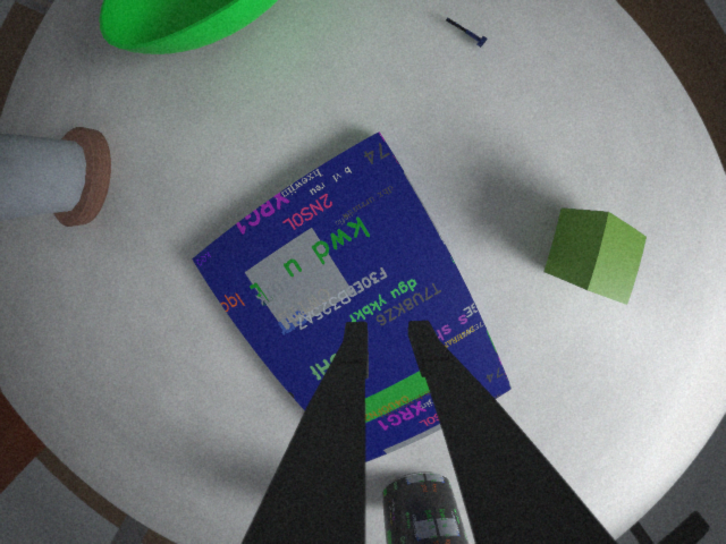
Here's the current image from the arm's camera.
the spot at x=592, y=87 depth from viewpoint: 0.16m
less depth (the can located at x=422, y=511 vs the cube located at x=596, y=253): the cube
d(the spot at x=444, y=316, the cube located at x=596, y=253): 0.11m
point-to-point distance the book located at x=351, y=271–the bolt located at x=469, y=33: 0.19m
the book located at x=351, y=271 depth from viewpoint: 0.18m
